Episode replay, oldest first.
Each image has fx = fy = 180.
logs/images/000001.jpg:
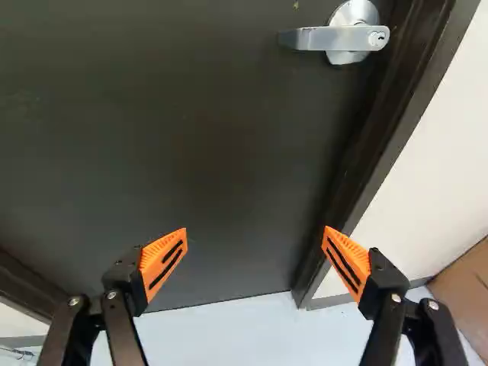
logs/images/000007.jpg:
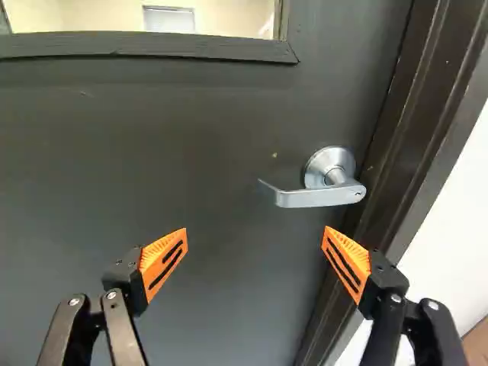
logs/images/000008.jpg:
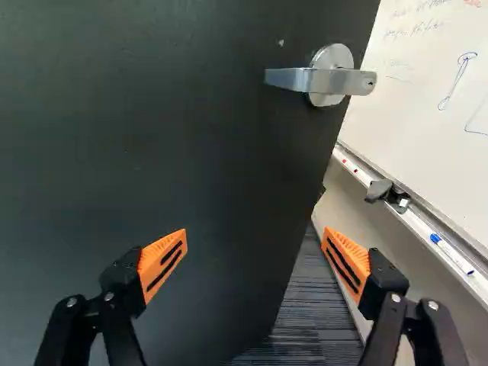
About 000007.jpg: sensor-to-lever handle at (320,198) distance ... 9 in.
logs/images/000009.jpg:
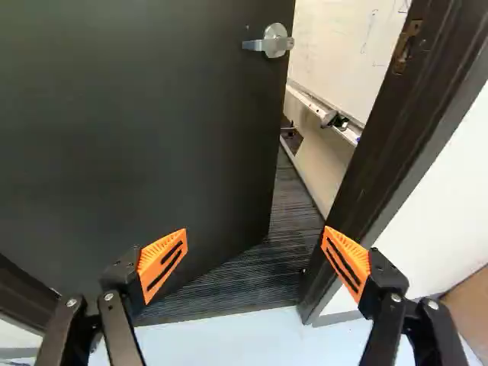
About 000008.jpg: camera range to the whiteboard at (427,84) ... 22 in.
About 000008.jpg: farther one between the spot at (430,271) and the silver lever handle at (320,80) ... The spot at (430,271).
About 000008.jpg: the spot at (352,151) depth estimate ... 35 in.
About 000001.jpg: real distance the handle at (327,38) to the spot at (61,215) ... 25 in.
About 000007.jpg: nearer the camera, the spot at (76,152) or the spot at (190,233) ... The spot at (76,152).
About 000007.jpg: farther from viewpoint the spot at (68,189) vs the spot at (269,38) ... The spot at (68,189).
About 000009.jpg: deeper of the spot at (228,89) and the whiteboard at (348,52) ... The whiteboard at (348,52).
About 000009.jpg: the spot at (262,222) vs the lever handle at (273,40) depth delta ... 22 in.
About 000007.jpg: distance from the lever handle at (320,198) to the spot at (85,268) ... 16 in.
